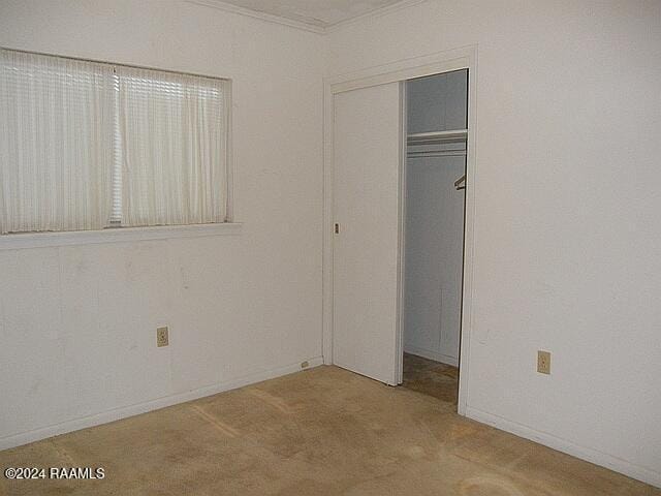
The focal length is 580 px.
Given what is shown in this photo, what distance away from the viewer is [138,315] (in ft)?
10.7

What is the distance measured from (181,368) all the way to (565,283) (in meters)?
2.23

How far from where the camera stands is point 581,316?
9.01 feet

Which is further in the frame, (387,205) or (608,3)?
(387,205)

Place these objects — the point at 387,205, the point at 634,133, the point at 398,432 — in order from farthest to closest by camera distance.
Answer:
the point at 387,205 > the point at 398,432 > the point at 634,133

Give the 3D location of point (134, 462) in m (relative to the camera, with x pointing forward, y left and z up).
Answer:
(2.74, 0.93, -1.02)

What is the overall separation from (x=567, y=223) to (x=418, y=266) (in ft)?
5.65

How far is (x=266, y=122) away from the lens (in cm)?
375

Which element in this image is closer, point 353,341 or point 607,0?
point 607,0

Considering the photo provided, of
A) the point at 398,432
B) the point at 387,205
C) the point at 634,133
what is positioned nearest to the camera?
the point at 634,133

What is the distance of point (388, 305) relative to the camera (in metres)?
3.75

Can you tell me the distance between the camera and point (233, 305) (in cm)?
370

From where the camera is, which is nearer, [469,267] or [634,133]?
[634,133]

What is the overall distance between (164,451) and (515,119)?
244 cm

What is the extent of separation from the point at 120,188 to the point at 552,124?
2293mm

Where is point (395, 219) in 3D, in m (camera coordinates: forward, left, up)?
(3.66, -0.41, 0.18)

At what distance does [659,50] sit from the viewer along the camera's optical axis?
7.97ft

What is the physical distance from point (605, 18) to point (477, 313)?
158 centimetres

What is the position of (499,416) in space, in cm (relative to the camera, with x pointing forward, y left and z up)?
(312, -92, -92)

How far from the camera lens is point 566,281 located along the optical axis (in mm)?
2797

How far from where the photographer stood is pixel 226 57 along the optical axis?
353 centimetres

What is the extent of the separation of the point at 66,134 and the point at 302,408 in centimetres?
199

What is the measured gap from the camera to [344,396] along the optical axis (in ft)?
11.8
